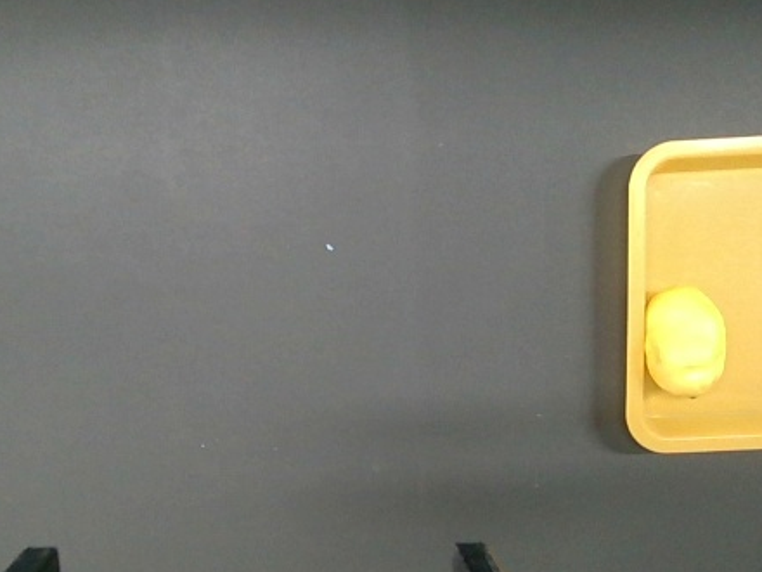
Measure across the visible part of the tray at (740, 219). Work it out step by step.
Real size ≈ 26.2 cm
Edges: (737, 139), (737, 448)
Size in the image = 448 - 139 = 309 px
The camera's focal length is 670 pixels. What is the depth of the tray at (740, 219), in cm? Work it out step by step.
Depth = focal length × real size / size in the image = 670 × 26.2 / 309 = 56.8 cm
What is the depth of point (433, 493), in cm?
61.9
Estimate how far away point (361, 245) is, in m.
0.591
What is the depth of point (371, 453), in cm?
61.6
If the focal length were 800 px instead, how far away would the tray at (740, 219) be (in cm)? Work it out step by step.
Depth = focal length × real size / size in the image = 800 × 26.2 / 309 = 67.8 cm
